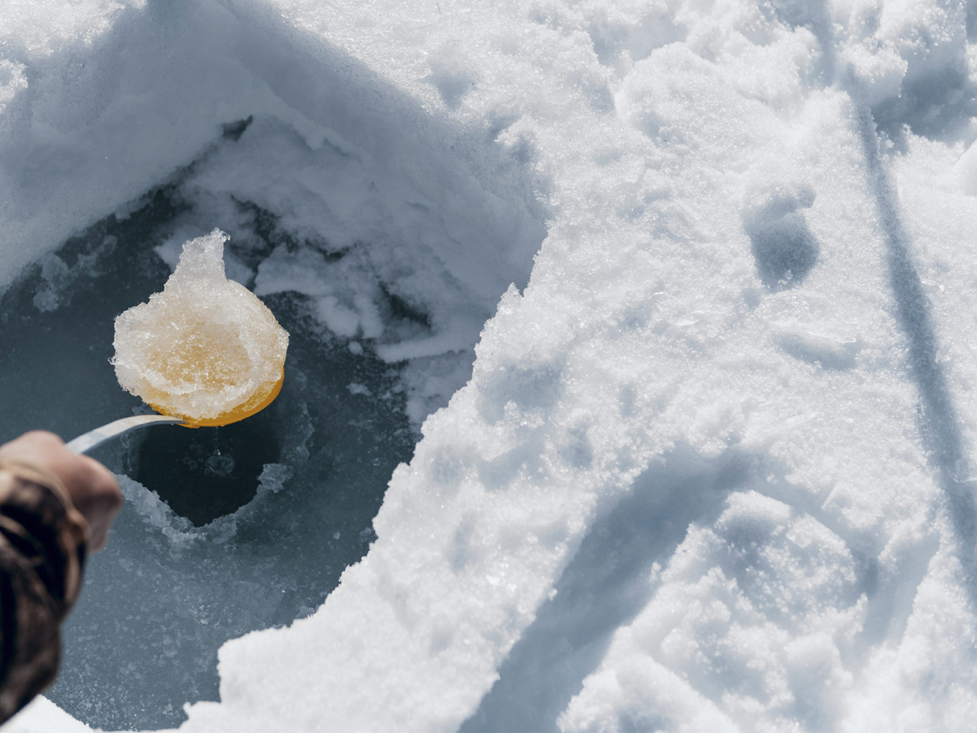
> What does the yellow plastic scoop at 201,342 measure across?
13.0 cm.
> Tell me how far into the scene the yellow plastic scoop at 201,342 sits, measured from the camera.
67.3 cm.
